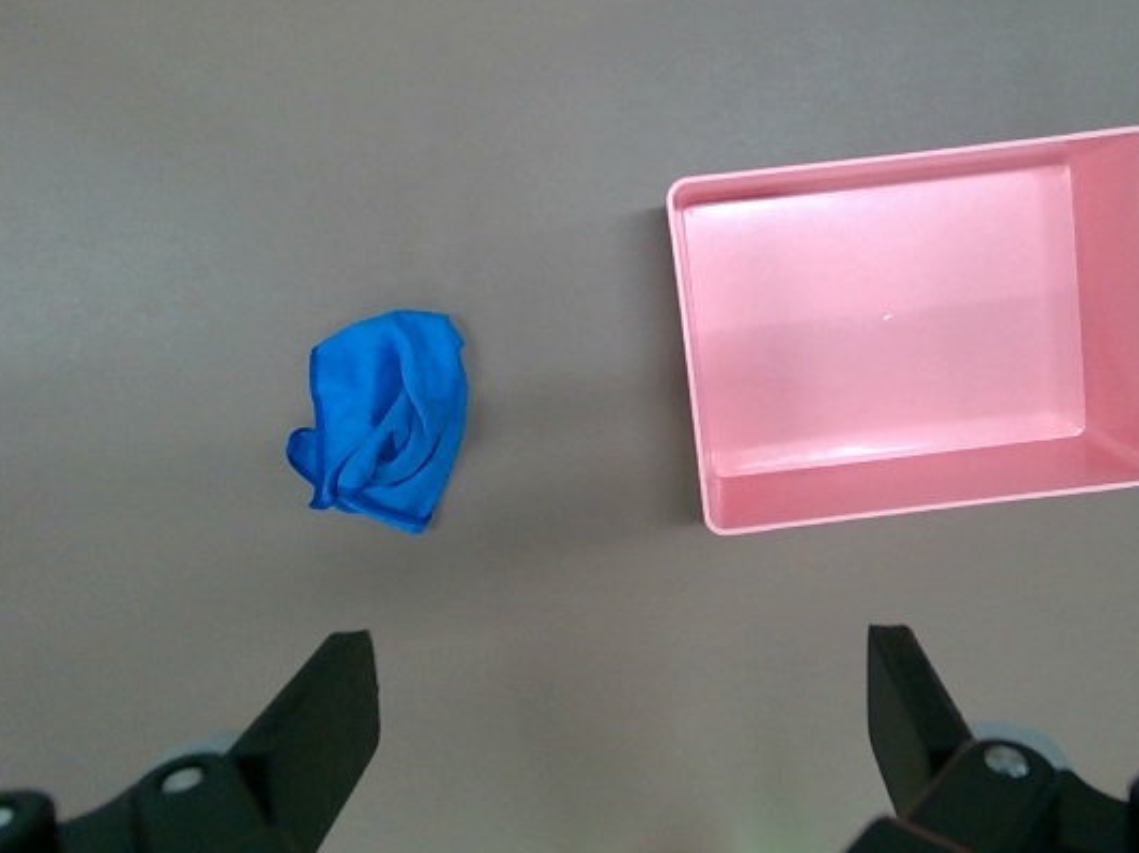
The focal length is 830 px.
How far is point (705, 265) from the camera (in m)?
0.635
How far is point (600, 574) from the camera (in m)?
0.668
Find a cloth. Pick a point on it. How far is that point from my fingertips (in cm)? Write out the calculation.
Where the fingertips would meet: at (623, 643), depth ≈ 16.4 cm
Cloth: at (387, 381), depth ≈ 61.5 cm
Ahead = object depth - fingertip depth = 61.5 - 16.4 = 45.1 cm
Right of the fingertips ≈ -20.4 cm
Down from the fingertips ≈ -3.0 cm
Straight-line distance = sqrt(ahead^2 + right^2 + down^2) = sqrt(45.1^2 + (-20.4)^2 + (-3.0)^2) = 49.6 cm
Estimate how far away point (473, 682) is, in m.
0.679
